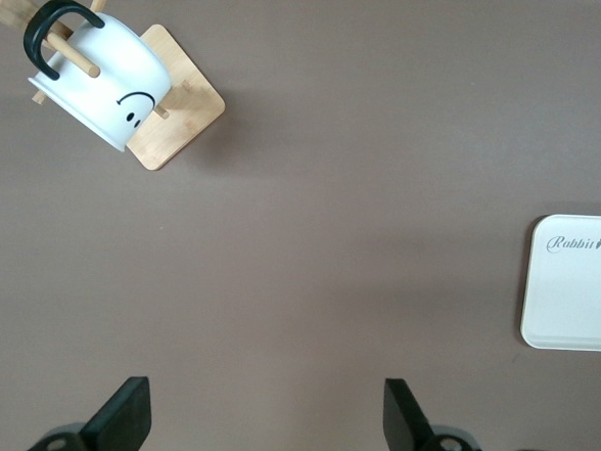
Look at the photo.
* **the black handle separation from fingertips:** 31.9 centimetres
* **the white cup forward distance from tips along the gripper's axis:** 19.1 centimetres
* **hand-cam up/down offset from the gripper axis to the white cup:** 17.3 centimetres up
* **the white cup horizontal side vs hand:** left
